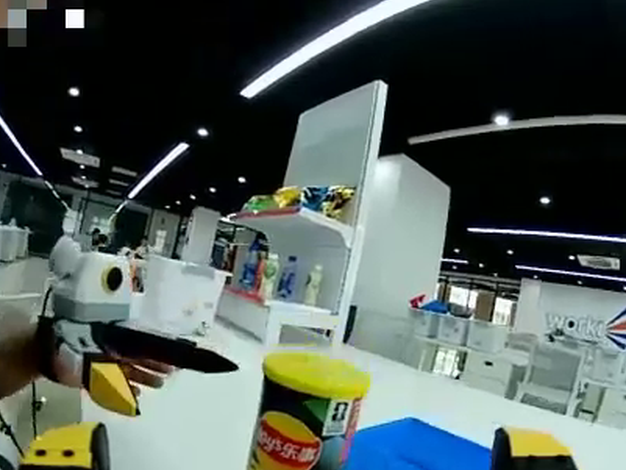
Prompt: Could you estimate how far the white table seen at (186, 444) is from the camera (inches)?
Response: 14.4 inches

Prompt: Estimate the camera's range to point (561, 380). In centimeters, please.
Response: 165.6 centimeters

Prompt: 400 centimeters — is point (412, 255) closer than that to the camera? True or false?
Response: True

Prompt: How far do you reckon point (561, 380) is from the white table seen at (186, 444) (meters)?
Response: 2.429 meters

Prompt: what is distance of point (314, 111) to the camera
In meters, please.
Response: 2.016 meters

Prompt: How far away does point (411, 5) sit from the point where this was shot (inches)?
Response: 57.9 inches

